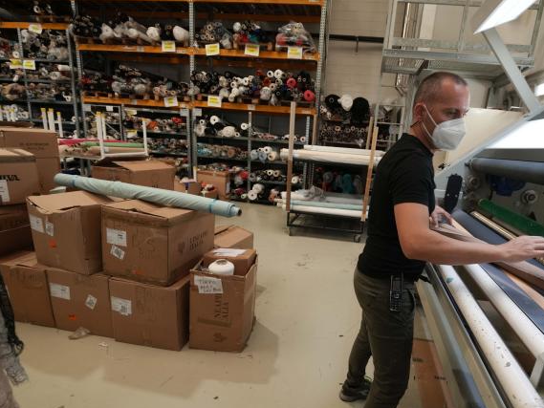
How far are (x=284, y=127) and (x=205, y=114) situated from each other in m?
1.25

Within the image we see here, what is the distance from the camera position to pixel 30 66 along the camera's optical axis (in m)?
5.53

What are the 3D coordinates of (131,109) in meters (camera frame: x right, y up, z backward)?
(-2.01, 1.38, -5.41)

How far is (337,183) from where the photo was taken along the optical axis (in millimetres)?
4702

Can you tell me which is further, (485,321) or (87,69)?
(87,69)

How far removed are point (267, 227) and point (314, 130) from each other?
1.63 m

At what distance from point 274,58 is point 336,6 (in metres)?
1.38

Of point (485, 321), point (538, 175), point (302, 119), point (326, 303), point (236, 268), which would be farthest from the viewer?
point (302, 119)

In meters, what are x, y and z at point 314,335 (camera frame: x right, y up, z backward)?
(0.28, -0.83, -1.94)

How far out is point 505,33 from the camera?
3673 mm

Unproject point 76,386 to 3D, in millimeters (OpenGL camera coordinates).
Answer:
(-886, -862, -1616)

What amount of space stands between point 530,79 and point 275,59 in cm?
333

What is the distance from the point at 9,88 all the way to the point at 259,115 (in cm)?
376

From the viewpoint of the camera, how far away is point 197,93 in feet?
15.9

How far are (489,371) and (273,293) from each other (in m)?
1.80

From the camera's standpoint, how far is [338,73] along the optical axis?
17.3ft

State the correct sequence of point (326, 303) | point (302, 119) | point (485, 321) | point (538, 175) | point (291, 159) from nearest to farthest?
point (485, 321), point (538, 175), point (326, 303), point (291, 159), point (302, 119)

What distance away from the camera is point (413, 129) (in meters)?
1.06

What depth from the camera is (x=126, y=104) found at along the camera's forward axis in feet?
17.5

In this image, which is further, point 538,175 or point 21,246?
point 21,246

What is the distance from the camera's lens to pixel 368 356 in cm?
136

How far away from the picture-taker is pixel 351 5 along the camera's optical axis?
5.04 meters

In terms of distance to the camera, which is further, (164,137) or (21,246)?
(164,137)
